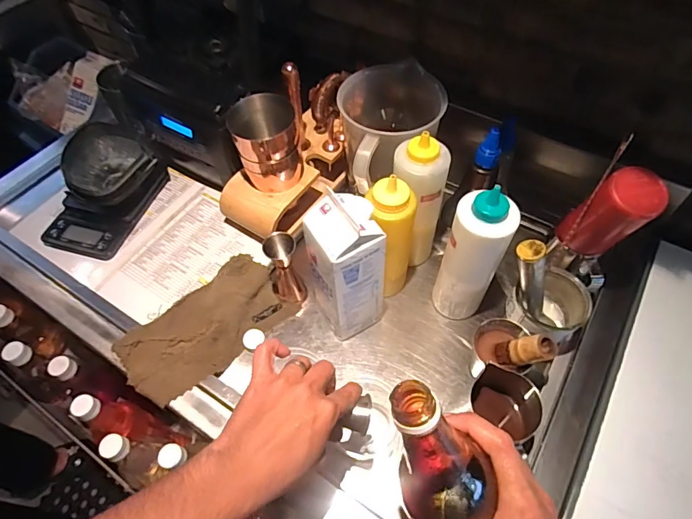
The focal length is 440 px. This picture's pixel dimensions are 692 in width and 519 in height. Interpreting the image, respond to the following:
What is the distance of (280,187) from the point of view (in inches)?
26.04

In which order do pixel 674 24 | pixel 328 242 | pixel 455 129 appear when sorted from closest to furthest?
1. pixel 328 242
2. pixel 674 24
3. pixel 455 129

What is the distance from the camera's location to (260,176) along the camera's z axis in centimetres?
64.8

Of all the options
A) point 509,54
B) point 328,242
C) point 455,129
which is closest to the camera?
point 328,242

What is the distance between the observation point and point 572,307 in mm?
562

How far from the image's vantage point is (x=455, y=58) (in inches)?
27.84

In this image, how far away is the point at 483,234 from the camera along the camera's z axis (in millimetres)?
491

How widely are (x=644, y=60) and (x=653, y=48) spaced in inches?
0.66

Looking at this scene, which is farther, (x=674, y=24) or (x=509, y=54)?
(x=509, y=54)

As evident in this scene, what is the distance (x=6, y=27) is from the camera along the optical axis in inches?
50.75

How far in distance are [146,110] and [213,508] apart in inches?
24.24

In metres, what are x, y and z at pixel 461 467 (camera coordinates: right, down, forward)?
(0.087, 0.156, 0.333)

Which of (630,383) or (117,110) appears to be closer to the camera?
(630,383)

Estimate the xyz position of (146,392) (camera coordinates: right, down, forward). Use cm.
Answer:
(-25.4, 17.0, 56.3)

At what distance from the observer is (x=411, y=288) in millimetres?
676

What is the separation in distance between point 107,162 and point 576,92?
75.1cm

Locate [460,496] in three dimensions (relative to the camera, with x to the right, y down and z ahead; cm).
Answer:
(8.4, 17.5, 32.6)

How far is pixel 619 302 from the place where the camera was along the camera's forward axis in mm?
623

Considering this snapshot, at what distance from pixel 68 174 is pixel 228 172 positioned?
0.250 m

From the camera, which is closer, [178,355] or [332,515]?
[332,515]

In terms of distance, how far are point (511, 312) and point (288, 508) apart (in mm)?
552

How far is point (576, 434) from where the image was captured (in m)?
0.528

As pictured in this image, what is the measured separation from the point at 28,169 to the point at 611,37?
95.7 cm
